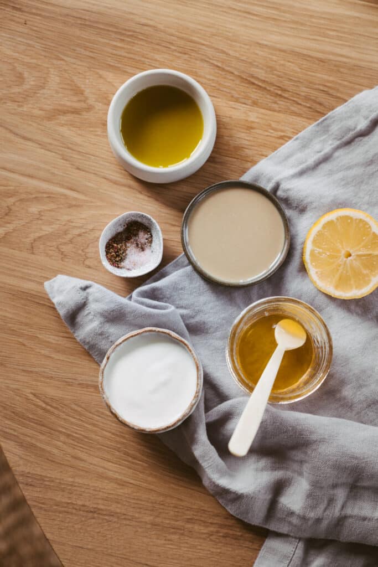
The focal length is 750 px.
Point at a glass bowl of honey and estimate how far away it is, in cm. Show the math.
Location: (263, 345)
Opposite edges: (233, 324), (327, 374)
Span in pixels = sqrt((327 - 233)^2 + (374 - 324)^2) = 106 px
Actual span: about 7.6 cm
Distance from the camera = focal length * actual span / span in pixels = 750 * 7.6 / 106 = 53.8 cm
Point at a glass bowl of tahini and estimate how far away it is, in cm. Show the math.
Location: (236, 233)
Opposite edges: (184, 217), (288, 250)
Span in pixels = sqrt((288 - 184)^2 + (250 - 217)^2) = 109 px
Actual span: about 7.8 cm
Distance from the camera = focal length * actual span / span in pixels = 750 * 7.8 / 109 = 53.7 cm
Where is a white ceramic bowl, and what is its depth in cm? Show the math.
Location: (140, 86)
Opposite edges: (153, 69), (169, 183)
Span in pixels = sqrt((169 - 153)^2 + (183 - 69)^2) = 115 px
Actual span: about 8.1 cm
Distance from the camera = focal length * actual span / span in pixels = 750 * 8.1 / 115 = 52.8 cm
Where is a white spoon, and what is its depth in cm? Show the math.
Location: (264, 386)
Opposite edges: (234, 454), (295, 321)
Span in pixels = sqrt((295 - 234)^2 + (454 - 321)^2) = 146 px
Actual span: about 9.8 cm
Distance from the camera = focal length * actual span / span in pixels = 750 * 9.8 / 146 = 50.3 cm
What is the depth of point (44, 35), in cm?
55.1
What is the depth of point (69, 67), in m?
0.550
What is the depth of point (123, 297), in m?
0.542
